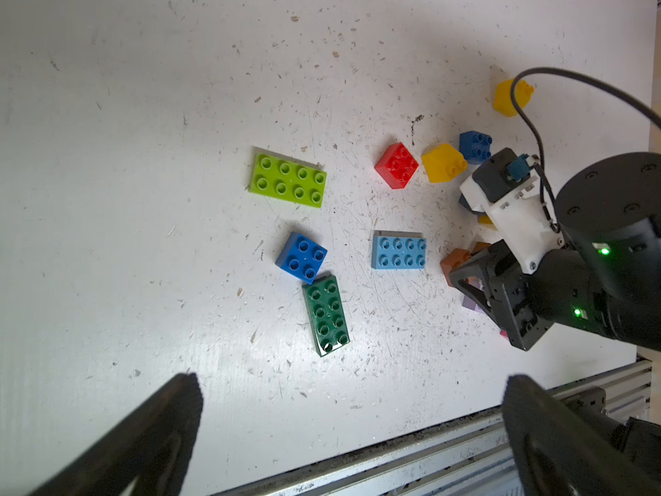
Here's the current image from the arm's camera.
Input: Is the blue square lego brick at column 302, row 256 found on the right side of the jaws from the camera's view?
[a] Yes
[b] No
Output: [b] No
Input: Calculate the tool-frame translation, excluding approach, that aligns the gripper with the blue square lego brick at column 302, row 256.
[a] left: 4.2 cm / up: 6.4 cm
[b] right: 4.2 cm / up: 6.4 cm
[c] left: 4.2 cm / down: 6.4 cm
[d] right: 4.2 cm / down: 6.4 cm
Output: [c] left: 4.2 cm / down: 6.4 cm
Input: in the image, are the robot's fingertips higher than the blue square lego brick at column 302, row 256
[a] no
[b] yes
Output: [a] no
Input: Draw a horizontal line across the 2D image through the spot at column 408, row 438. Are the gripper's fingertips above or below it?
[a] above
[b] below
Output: [a] above
